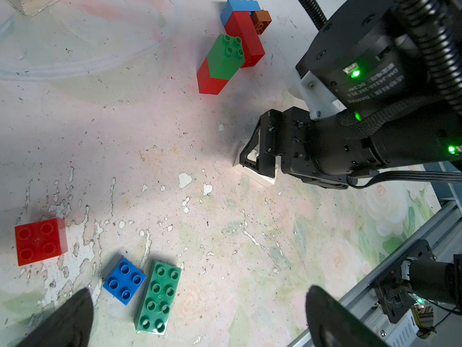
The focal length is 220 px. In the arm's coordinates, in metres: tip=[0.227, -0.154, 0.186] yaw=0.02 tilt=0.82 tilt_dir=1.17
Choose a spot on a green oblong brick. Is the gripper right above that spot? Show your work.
Green oblong brick: pixel (158, 296)
Spot straight below the gripper: (138, 253)
Offset right in the image: about 0.021 m
Offset up in the image: about -0.040 m
Image right, in the arm's axes = (cos(yaw), sin(yaw)) = (cos(0.02), sin(0.02)) = (1.000, 0.020)
Image up, in the arm's axes = (-sin(yaw), cos(yaw)) = (-0.020, 1.000)
Move = offset right * image right + offset up * image up = 0.021 * (1.000, 0.020) + (-0.040) * (-0.020, 1.000) = (0.022, -0.040) m
Target = tip + move = (0.227, -0.154) + (0.022, -0.040) = (0.249, -0.194) m
Distance to move = sqrt(0.022^2 + (-0.040)^2) = 0.046 m
Lined up (within 0.02 m)? 0.046 >= 0.02, so no
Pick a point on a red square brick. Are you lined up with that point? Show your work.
Red square brick: pixel (40, 241)
Spot straight below the gripper: (138, 253)
Offset right in the image: about -0.090 m
Offset up in the image: about 0.016 m
Image right, in the arm's axes = (cos(yaw), sin(yaw)) = (cos(0.02), sin(0.02)) = (1.000, 0.020)
Image up, in the arm's axes = (-sin(yaw), cos(yaw)) = (-0.020, 1.000)
Move = offset right * image right + offset up * image up = -0.090 * (1.000, 0.020) + 0.016 * (-0.020, 1.000) = (-0.090, 0.014) m
Target = tip + move = (0.227, -0.154) + (-0.090, 0.014) = (0.137, -0.140) m
Distance to move = sqrt((-0.090)^2 + 0.014^2) = 0.091 m
Lined up (within 0.02 m)? 0.091 >= 0.02, so no
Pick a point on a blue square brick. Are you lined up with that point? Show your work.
Blue square brick: pixel (124, 282)
Spot straight below the gripper: (138, 253)
Offset right in the image: about -0.015 m
Offset up in the image: about -0.024 m
Image right, in the arm's axes = (cos(yaw), sin(yaw)) = (cos(0.02), sin(0.02)) = (1.000, 0.020)
Image up, in the arm's axes = (-sin(yaw), cos(yaw)) = (-0.020, 1.000)
Move = offset right * image right + offset up * image up = -0.015 * (1.000, 0.020) + (-0.024) * (-0.020, 1.000) = (-0.015, -0.024) m
Target = tip + move = (0.227, -0.154) + (-0.015, -0.024) = (0.212, -0.178) m
Distance to move = sqrt((-0.015)^2 + (-0.024)^2) = 0.028 m
Lined up (within 0.02 m)? 0.028 >= 0.02, so no
